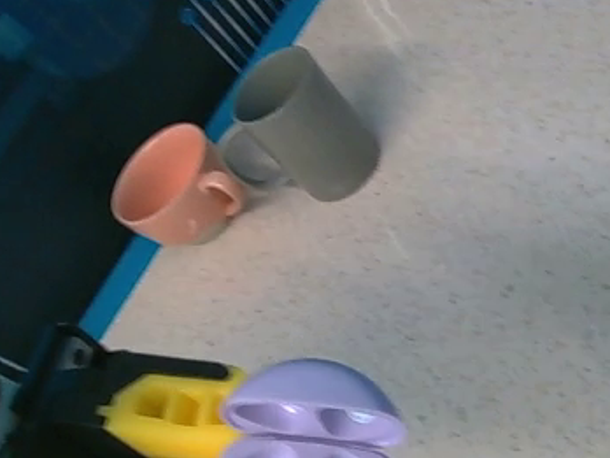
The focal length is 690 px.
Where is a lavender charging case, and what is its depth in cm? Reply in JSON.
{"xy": [314, 418], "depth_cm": 17.3}
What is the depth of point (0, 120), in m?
0.677
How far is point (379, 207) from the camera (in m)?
0.571
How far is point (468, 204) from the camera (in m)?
0.516
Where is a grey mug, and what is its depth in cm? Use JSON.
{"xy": [291, 111], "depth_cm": 52.2}
